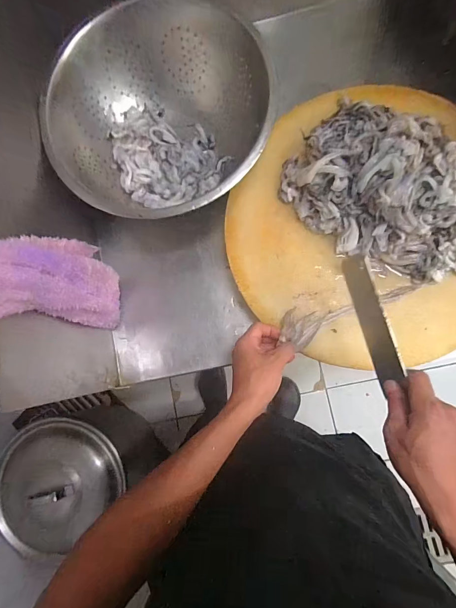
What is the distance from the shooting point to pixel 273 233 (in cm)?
50.5

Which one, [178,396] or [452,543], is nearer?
[452,543]

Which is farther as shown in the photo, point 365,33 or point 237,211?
point 365,33

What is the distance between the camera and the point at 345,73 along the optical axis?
2.257 feet

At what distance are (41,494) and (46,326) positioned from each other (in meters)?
0.705

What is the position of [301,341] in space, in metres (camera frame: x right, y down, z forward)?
(0.108, 0.057, 0.466)

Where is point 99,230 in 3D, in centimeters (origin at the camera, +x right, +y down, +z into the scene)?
(-22.6, -12.7, 58.2)

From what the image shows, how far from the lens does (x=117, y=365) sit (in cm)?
54.4

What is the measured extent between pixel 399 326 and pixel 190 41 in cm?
54.2

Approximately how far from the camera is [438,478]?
28.4 cm

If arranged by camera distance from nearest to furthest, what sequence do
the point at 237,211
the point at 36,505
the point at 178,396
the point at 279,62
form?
the point at 237,211, the point at 279,62, the point at 36,505, the point at 178,396

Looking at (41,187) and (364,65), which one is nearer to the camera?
(41,187)

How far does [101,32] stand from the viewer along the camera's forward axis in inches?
20.22

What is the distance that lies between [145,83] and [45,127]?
7.69 inches

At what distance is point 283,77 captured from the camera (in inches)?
29.23

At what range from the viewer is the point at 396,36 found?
1.974ft

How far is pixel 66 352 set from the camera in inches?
16.68

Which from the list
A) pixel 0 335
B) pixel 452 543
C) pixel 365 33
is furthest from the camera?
pixel 365 33

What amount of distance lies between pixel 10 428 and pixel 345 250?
1.392 meters

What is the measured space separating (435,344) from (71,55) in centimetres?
67.6

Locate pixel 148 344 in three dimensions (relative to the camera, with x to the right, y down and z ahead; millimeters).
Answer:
(-138, 73, 554)

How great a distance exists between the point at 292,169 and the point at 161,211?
20.9 cm

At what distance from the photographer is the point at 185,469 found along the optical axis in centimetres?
33.0
